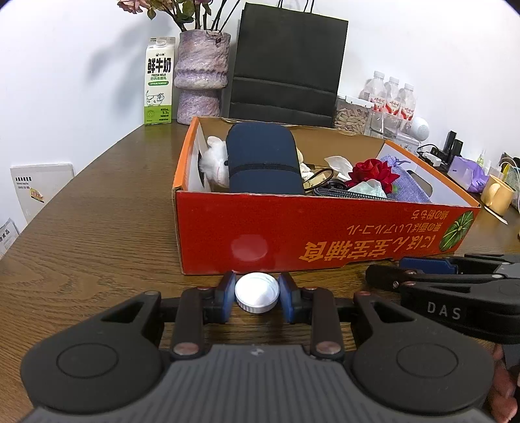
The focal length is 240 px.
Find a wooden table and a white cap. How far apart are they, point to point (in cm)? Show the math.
Wooden table: at (97, 227), depth ≈ 20.4 cm
White cap: at (256, 293), depth ≈ 14.9 cm
Difference in the image plane ≈ 16.4 cm
Depth difference = 20.4 - 14.9 = 5.5 cm
Total distance = √(difference in the image plane² + depth difference²) = √(16.4² + 5.5²) = 17.3 cm
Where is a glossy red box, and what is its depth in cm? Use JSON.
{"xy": [248, 249], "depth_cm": 16.4}
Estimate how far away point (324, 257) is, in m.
0.183
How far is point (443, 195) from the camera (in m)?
0.259
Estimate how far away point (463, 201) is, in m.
0.225
